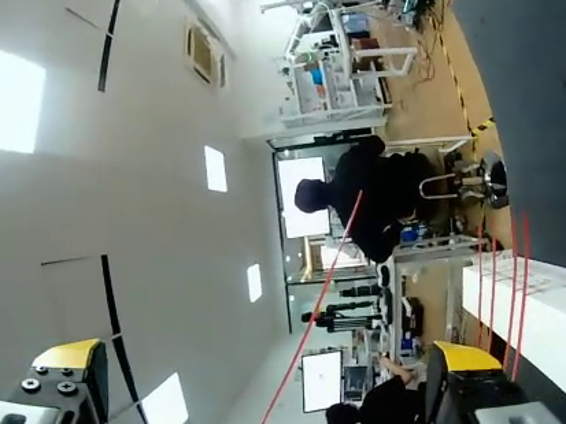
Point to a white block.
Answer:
(555, 319)

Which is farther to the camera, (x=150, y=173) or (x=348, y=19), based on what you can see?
(x=348, y=19)

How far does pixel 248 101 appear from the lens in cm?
480.7

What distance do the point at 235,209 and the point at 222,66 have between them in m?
2.415

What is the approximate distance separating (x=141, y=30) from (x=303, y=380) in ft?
12.085

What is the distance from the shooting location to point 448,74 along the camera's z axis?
1837mm

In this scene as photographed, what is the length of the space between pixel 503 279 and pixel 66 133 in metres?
2.140

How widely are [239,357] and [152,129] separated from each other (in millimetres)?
3287

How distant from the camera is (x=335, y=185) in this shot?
1.537 meters

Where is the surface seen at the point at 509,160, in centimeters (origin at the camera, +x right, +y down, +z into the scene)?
(35.6, -8.4, 34.5)

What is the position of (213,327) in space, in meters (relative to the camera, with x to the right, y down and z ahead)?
(-0.837, 1.400, 3.224)

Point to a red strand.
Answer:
(295, 360)

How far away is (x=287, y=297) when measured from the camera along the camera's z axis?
633.9 centimetres

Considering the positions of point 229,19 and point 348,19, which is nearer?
point 348,19

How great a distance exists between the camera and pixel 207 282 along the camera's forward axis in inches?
128.51

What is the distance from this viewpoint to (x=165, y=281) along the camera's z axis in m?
2.444

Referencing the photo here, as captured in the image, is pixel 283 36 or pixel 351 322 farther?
pixel 283 36

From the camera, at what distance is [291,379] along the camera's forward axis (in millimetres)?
4057

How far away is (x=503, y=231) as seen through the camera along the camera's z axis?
4.659 feet
